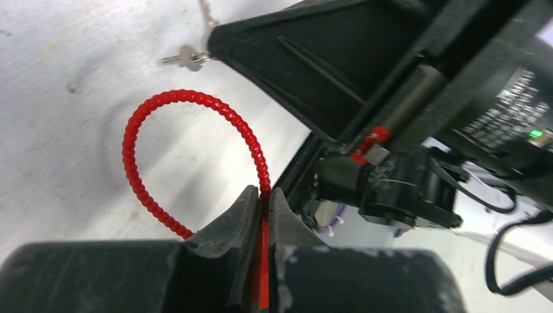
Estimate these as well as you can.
Question: which one closer to camera, the point at (x=204, y=193) or the point at (x=382, y=213)?
Answer: the point at (x=204, y=193)

Question: Which lies at the greater depth: the point at (x=21, y=74) or the point at (x=105, y=93)?
Answer: the point at (x=105, y=93)

Question: How much extra depth does the point at (x=76, y=15) have over the point at (x=388, y=78)?
Answer: ~2.8 cm

Question: Kindly provide the distance between the point at (x=105, y=93) and the point at (x=342, y=147).
Answer: ~13.1 cm

Question: Estimate how far from the lens the point at (x=342, y=147) is.
Answer: ~12.9 cm

Question: Report the point-to-point distance between the point at (x=388, y=78) and the point at (x=204, y=193).
Answer: ~16.1 cm

